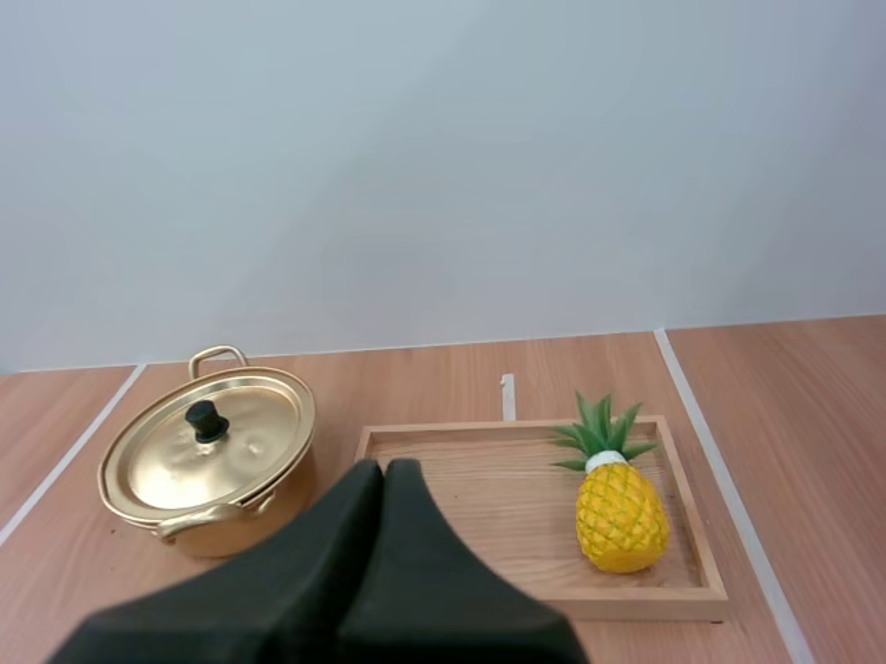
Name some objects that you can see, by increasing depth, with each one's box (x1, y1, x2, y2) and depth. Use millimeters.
yellow toy pineapple: [554, 394, 670, 573]; 326 mm
gold metal pot: [98, 346, 316, 557]; 401 mm
wooden tray: [357, 416, 728, 621]; 430 mm

